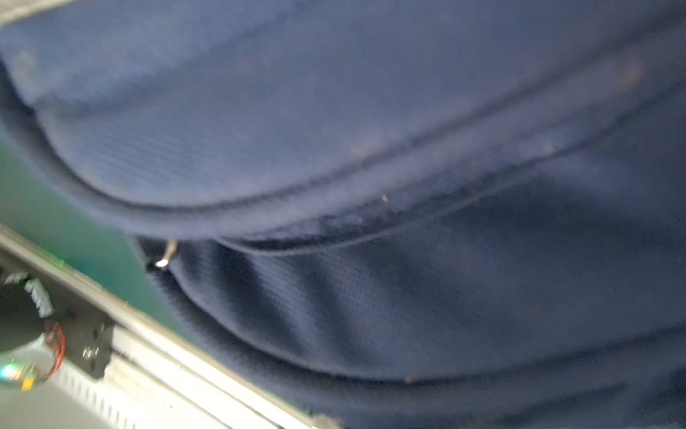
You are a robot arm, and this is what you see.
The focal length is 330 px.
**Question:** How far is the point at <35, 365> from me, looking through this camera?
**Answer:** Roughly 34.0 centimetres.

**Question:** Does the point at <101, 417> appear deeper in the image than the point at <13, 394>? Return a boolean.
**Answer:** False

**Question:** How far does the point at <0, 370> lie from the point of view of this shot?
**Answer:** Roughly 34.1 centimetres.

**Question:** What's the camera depth reading for the point at <55, 268>?
**Answer:** Roughly 33.4 centimetres.

**Question:** Depth of the point at <173, 417> from the viewer?
**Answer:** Roughly 30.5 centimetres.

**Question:** Is the point at <91, 421> less than 70 centimetres from the camera? Return a boolean.
**Answer:** True

